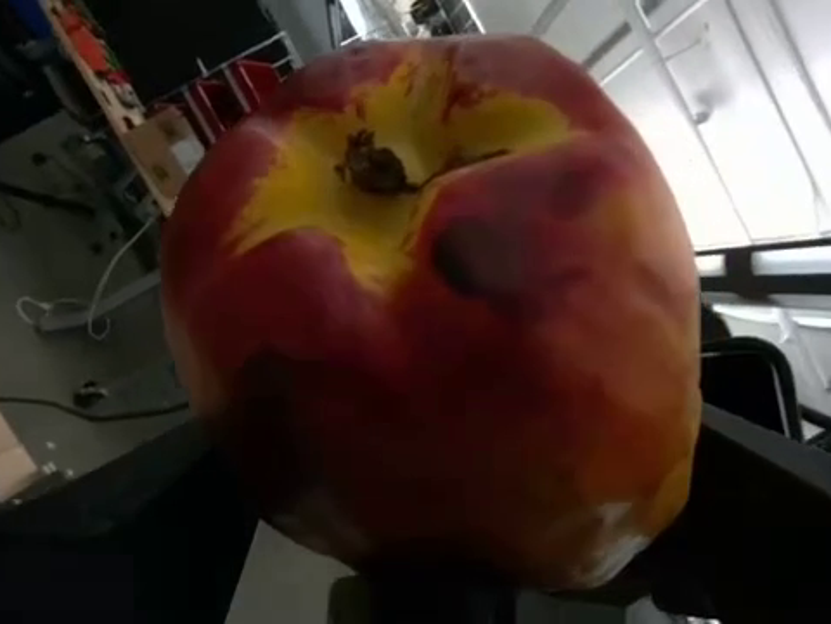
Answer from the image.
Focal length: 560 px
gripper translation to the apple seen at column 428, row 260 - 1 centimetre left, 4 centimetres up and 4 centimetres back.
